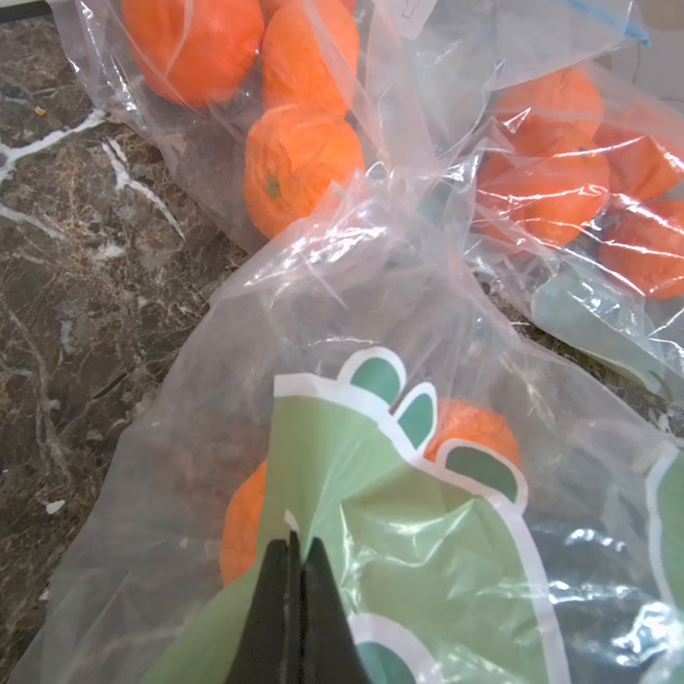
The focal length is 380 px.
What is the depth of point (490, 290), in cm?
26.2
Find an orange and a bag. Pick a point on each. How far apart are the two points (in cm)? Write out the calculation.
Orange: pixel (193, 67), depth ≈ 18.0 cm
Bag: pixel (626, 240), depth ≈ 27.8 cm
Difference in the image plane ≈ 29.4 cm
Depth difference = 27.8 - 18.0 = 9.8 cm
Total distance = sqrt(difference in the image plane^2 + depth difference^2) = sqrt(29.4^2 + 9.8^2) = 31.0 cm
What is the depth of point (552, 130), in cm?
22.5
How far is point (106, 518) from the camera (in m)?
0.168
